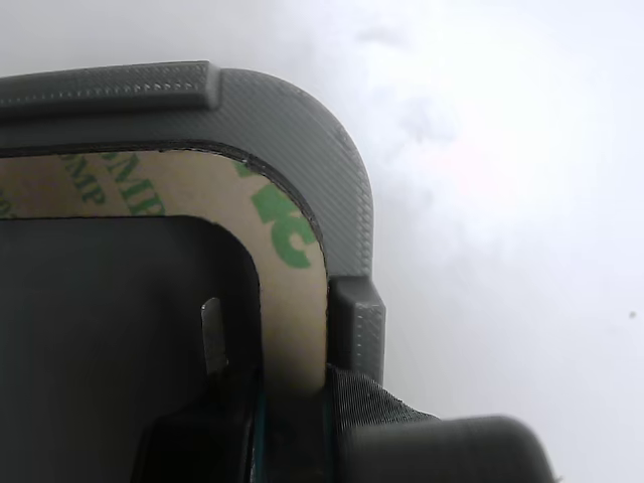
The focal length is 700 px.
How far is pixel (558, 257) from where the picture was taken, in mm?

It's 211 mm away.

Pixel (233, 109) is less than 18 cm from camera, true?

yes

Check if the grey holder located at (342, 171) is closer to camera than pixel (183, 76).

no

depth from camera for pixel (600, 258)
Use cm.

I'd estimate 21.2 cm.

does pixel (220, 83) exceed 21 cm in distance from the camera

no

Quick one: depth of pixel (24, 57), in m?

I'd say 0.188 m.

